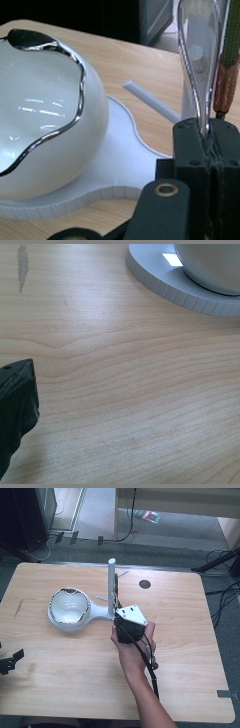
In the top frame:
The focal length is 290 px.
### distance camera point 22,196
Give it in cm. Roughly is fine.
about 22 cm

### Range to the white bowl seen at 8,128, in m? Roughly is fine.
about 0.29 m

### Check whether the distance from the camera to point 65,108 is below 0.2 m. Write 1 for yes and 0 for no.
0

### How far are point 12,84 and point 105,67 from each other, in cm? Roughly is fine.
about 17 cm

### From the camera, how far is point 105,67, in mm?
about 430 mm

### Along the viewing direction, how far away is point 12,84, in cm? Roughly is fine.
about 28 cm

